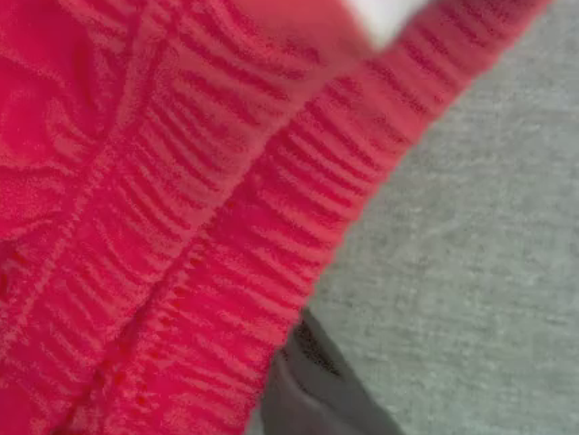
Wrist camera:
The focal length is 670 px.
Depth reading at the point at (x=529, y=61)?
Answer:
The point at (x=529, y=61) sits about 10.4 centimetres away.
Can you measure the point at (x=89, y=120) to the point at (x=508, y=297)?
Answer:
It comes to 6.1 centimetres.
Estimate the camera's range to the point at (x=508, y=297).
Answer:
Roughly 10.2 centimetres from the viewpoint.
I want to know how far the point at (x=469, y=253) is from the camera.
Answer:
Approximately 10.2 centimetres.
Checking: how far is the point at (x=182, y=238) from my camera right now?
Answer:
It's about 8.6 centimetres away.
Is it more than 5 centimetres from the camera to the point at (x=89, y=120)?
Answer:
yes
Give the 3D distance separating the point at (x=469, y=253) and the point at (x=209, y=380).
Answer:
About 3.9 centimetres.
Find out if the point at (x=238, y=151) is farther than 4 centimetres from the camera
Answer:
yes
